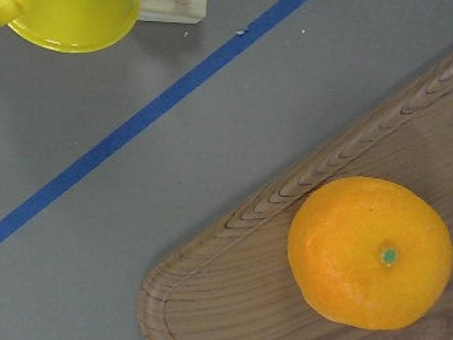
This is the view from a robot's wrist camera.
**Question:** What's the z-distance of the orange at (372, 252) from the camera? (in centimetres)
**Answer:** The camera is 27.4cm from the orange at (372, 252).

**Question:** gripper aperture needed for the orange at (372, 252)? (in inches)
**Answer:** Around 2.9in, I'd say.

